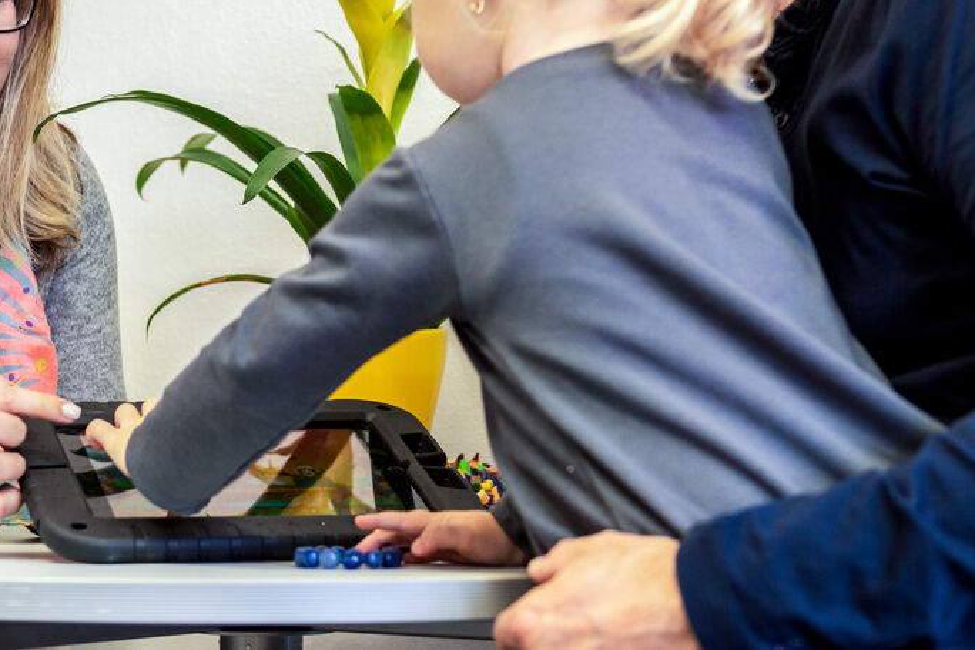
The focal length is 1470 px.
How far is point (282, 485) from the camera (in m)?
1.01
